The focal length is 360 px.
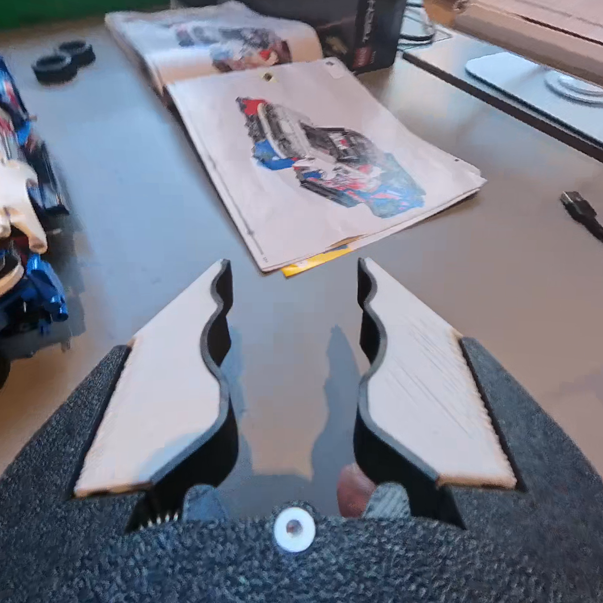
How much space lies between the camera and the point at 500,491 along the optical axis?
6.1 cm

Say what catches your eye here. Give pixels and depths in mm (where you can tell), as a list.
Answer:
- open instruction booklet (314, 153): 311 mm
- black cable (582, 209)

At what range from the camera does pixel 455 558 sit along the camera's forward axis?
0.049m

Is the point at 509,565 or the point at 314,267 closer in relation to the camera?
the point at 509,565

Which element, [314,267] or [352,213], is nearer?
[314,267]

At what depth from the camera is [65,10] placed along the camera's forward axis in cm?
50.2

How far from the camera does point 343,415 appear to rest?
0.183 metres

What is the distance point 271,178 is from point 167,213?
85 mm

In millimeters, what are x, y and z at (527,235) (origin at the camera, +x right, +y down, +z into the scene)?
(165, -48, 264)

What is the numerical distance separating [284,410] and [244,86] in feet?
1.045

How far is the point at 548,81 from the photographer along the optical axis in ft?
1.316

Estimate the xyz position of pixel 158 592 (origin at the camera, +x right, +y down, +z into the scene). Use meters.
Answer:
(-0.018, 0.037, 0.045)

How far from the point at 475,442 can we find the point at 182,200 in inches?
10.62

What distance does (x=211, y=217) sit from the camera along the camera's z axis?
0.271 metres

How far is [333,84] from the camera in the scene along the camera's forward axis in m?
0.373

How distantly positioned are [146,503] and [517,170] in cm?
36.2

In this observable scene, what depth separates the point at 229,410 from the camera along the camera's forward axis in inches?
3.04
